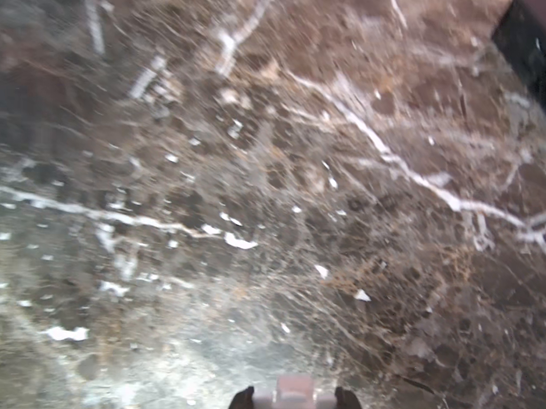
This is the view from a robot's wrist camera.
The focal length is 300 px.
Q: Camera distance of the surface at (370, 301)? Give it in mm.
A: 176
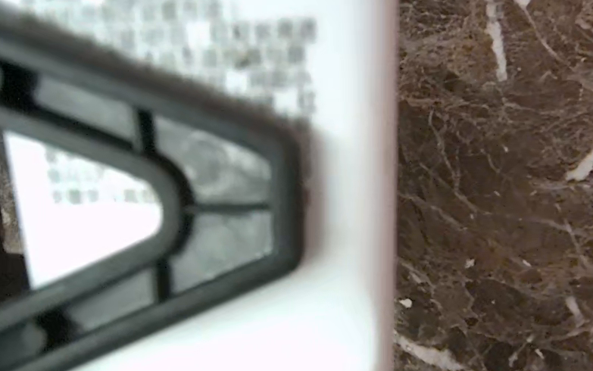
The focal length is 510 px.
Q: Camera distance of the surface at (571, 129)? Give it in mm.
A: 227
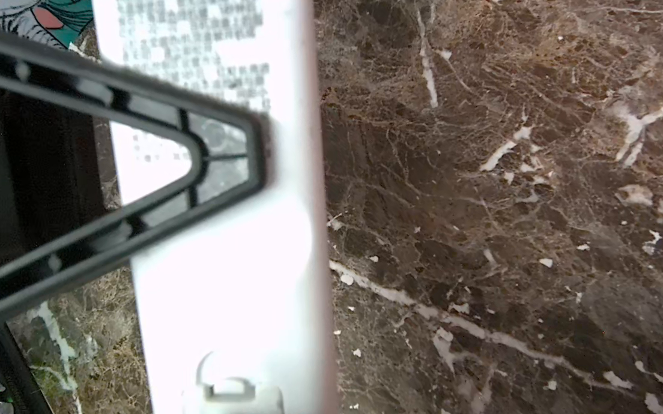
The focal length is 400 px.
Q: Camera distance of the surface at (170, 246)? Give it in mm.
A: 91
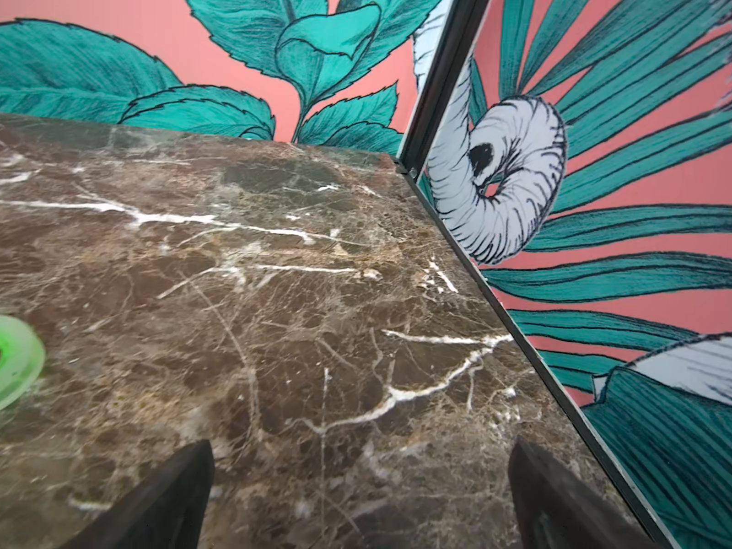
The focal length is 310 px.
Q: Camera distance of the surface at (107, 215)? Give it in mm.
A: 235
